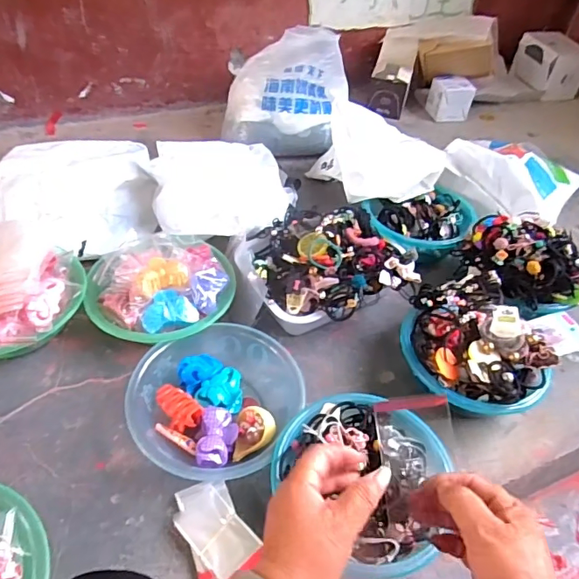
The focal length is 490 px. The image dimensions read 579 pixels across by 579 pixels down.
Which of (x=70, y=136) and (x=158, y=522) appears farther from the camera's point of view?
(x=70, y=136)

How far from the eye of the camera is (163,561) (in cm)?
59.9

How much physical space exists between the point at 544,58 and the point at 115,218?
4.770ft

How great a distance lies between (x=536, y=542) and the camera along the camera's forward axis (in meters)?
0.32

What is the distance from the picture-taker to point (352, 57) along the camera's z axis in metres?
1.50

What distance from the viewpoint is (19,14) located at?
3.571 feet

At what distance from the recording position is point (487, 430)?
29.66 inches

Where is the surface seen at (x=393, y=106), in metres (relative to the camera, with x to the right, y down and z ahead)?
(0.304, -0.538, 1.446)

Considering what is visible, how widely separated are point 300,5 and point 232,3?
7.62 inches

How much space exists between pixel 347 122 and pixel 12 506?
2.838ft

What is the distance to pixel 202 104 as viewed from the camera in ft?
4.70

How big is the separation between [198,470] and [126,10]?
1.09 meters

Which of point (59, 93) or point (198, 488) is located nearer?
point (198, 488)

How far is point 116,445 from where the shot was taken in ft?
2.24

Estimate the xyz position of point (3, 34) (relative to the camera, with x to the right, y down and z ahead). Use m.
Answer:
(-0.632, -0.564, 1.090)

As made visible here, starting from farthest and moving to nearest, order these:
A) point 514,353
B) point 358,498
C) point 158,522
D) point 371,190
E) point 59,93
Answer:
1. point 59,93
2. point 371,190
3. point 514,353
4. point 158,522
5. point 358,498

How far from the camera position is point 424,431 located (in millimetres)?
643

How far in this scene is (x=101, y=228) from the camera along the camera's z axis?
3.124 feet

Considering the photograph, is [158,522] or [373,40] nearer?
[158,522]

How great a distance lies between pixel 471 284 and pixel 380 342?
176mm

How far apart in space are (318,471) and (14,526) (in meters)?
0.40

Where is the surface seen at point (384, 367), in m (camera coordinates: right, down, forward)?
(0.158, 0.131, 0.822)

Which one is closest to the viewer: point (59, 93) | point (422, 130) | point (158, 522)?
point (158, 522)
